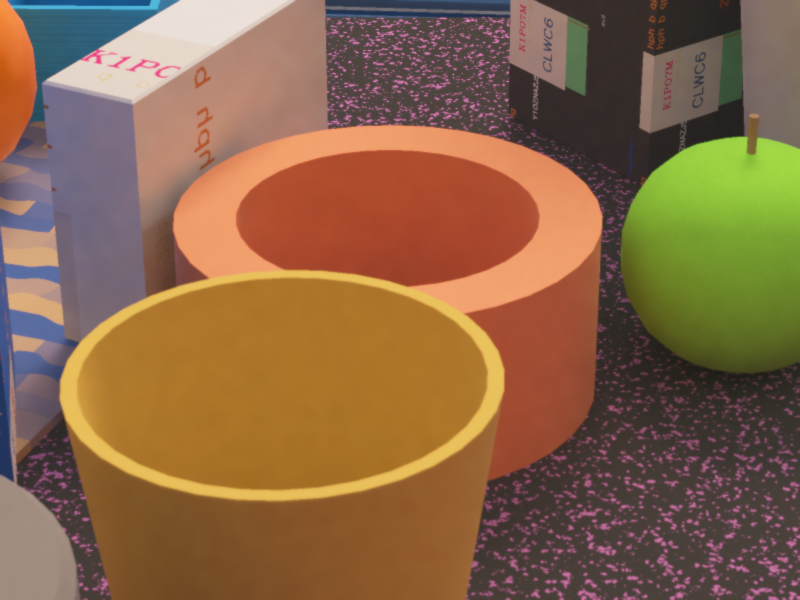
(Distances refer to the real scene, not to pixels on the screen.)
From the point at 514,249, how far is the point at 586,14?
4.78 inches

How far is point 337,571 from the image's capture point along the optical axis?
378 mm

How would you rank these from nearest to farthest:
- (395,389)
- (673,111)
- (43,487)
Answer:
(395,389)
(43,487)
(673,111)

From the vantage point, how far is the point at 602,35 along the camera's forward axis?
664mm

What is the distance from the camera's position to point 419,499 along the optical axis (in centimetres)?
37.8

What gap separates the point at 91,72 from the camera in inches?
21.76

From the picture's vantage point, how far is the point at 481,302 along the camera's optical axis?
1.671 feet

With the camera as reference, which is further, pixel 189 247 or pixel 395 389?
pixel 189 247

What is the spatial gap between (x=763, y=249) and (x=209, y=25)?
0.517ft

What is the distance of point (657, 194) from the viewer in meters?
0.556

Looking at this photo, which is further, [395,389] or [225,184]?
[225,184]

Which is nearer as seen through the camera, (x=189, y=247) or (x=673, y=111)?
(x=189, y=247)

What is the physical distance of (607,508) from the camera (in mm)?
520

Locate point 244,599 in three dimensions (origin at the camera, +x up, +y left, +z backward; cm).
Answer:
(-5.2, 2.7, -38.0)

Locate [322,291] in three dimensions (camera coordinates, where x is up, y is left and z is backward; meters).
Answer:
(0.002, 0.015, -0.435)

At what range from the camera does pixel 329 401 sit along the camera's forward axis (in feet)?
1.453

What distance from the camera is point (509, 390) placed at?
52.1cm

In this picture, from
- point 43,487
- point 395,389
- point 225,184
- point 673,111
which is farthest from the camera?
point 673,111

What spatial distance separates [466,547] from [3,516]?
0.109m

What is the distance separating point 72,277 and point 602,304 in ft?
0.478

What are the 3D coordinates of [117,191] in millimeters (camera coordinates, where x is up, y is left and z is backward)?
(27, 71, -552)

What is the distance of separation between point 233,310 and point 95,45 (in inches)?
11.02

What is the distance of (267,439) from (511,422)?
96 mm
